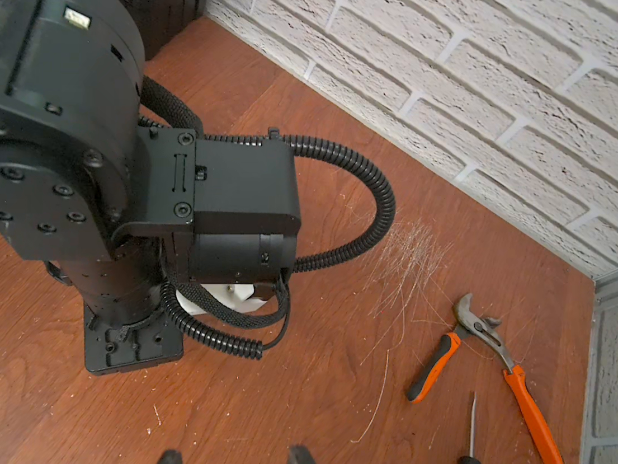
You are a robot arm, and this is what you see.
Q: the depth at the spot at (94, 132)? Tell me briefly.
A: The range from the camera to the spot at (94, 132) is 10.9 cm.
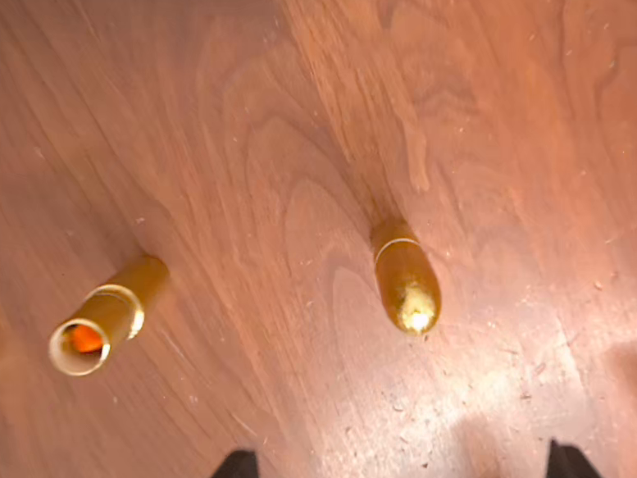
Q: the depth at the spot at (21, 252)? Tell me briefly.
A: The range from the camera to the spot at (21, 252) is 24.2 cm.
